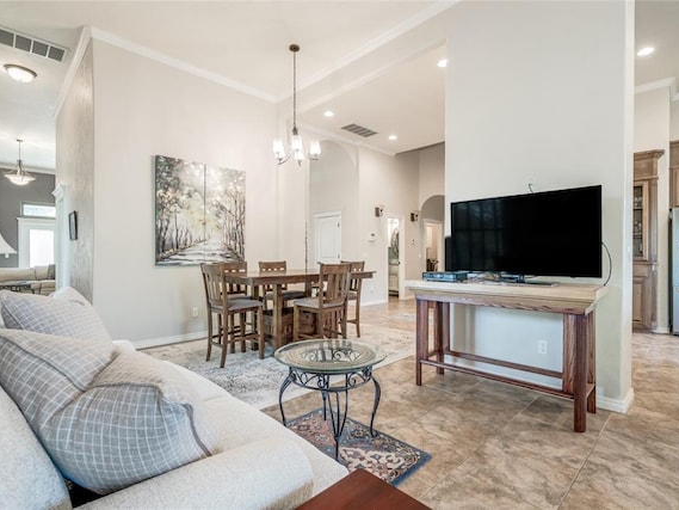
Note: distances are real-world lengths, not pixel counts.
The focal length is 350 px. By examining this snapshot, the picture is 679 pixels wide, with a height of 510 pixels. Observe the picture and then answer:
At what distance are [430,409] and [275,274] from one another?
2.09 meters

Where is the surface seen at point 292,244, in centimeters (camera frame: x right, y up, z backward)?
(-73, 17, -549)

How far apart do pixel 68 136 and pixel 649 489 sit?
273 inches

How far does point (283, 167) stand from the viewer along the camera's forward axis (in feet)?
17.5

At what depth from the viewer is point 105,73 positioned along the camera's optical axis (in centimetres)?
380

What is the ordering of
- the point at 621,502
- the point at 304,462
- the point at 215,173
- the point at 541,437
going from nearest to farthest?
the point at 304,462 → the point at 621,502 → the point at 541,437 → the point at 215,173

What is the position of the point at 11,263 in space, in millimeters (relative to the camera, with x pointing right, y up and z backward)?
(-8185, -205, -8763)

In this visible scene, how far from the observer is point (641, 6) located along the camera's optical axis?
3.28m

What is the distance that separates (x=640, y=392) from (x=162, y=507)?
337 centimetres

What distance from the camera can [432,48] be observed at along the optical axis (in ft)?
11.5

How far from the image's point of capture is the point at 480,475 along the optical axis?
1.69 meters

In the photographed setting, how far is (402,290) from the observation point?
8086mm

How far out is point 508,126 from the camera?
2.84 metres

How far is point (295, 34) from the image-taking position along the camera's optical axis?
3845 mm

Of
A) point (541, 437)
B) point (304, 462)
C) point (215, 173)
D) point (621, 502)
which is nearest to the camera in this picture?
point (304, 462)

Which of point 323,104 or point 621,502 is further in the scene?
point 323,104

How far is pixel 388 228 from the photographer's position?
25.3 ft

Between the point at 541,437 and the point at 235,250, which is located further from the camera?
the point at 235,250

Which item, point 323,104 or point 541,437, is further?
point 323,104

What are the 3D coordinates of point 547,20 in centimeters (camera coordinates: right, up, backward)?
(158, 178, -265)

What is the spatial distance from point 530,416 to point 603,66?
2429 millimetres

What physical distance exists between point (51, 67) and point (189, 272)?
325cm

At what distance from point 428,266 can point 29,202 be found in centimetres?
1052
